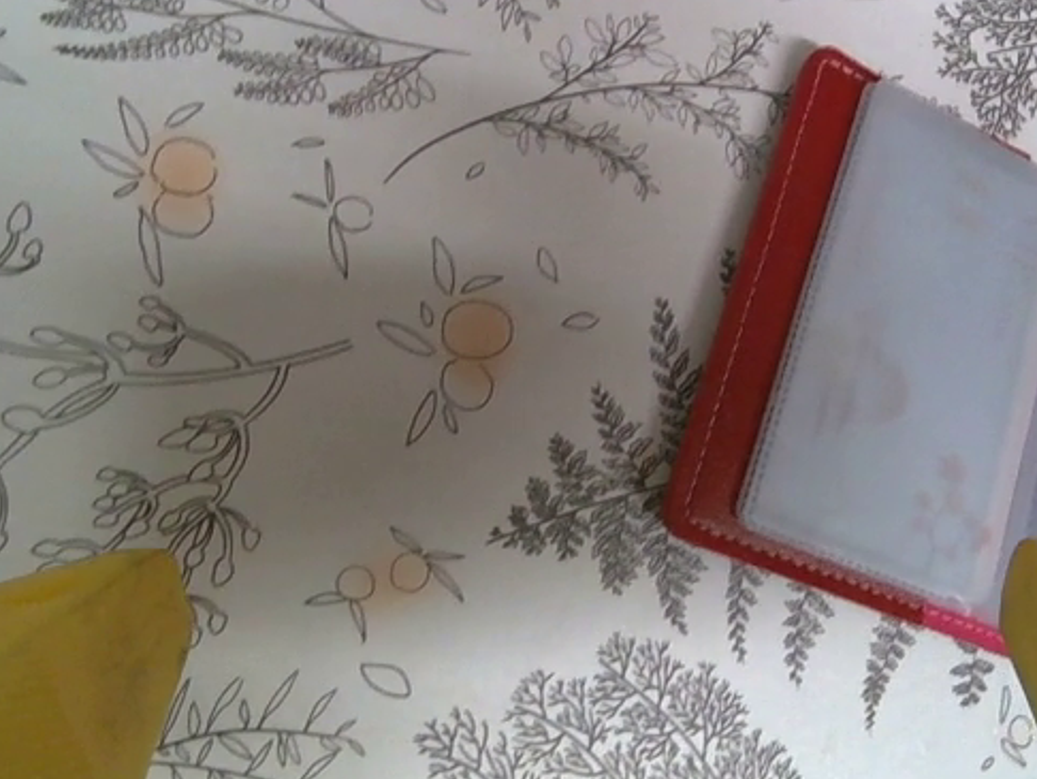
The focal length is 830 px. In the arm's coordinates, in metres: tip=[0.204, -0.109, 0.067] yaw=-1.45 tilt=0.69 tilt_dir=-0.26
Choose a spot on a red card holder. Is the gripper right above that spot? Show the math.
Red card holder: pixel (732, 393)
Going straight down, the gripper lands at: (501, 526)
Gap right in the picture ≈ 0.043 m
Gap up in the picture ≈ 0.023 m
Picture right, in the arm's axes = (cos(yaw), sin(yaw)) = (cos(-1.45), sin(-1.45)) = (0.121, -0.993)
Picture up, in the arm's axes = (-sin(yaw), cos(yaw)) = (0.993, 0.121)
Move = gap right * picture right + gap up * picture up = 0.043 * (0.121, -0.993) + 0.023 * (0.993, 0.121) = (0.028, -0.040) m
New position = tip + move = (0.204, -0.109) + (0.028, -0.040) = (0.232, -0.149) m
Length of the move = sqrt(0.028^2 + (-0.040)^2) = 0.049 m
Lined up (within 0.02 m)? 0.049 >= 0.02, so no
